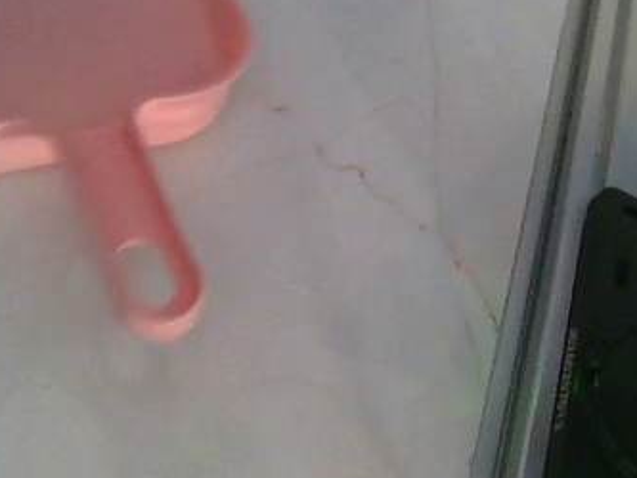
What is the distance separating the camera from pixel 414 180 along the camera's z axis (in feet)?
1.01

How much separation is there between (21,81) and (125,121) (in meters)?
0.06

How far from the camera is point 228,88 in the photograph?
0.30 metres

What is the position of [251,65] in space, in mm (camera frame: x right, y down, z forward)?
(-27, -70, 308)

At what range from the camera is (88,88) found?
0.28m

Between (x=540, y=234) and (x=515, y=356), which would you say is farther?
(x=540, y=234)

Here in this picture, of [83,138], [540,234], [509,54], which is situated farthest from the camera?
[509,54]

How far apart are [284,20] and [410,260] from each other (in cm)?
11.9

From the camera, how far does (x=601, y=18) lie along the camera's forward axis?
396mm

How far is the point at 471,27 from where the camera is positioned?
1.186ft

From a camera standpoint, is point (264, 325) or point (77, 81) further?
point (77, 81)

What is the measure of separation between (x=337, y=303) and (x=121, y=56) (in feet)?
0.41

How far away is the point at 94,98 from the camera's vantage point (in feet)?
0.91

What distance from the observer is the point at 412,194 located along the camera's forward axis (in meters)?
0.30

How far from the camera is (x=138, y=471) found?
8.83 inches

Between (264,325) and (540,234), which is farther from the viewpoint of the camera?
(540,234)

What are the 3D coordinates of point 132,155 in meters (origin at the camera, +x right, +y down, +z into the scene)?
(-0.057, -0.026, 0.235)

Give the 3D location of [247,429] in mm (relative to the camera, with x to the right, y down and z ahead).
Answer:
(-23, 61, 240)

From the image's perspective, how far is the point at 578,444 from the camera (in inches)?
10.32

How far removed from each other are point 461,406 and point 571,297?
0.230ft

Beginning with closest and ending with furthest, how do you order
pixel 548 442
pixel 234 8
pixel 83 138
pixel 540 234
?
pixel 83 138 → pixel 548 442 → pixel 234 8 → pixel 540 234

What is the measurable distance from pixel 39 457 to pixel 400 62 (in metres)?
0.22

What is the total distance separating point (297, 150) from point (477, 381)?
0.11 m
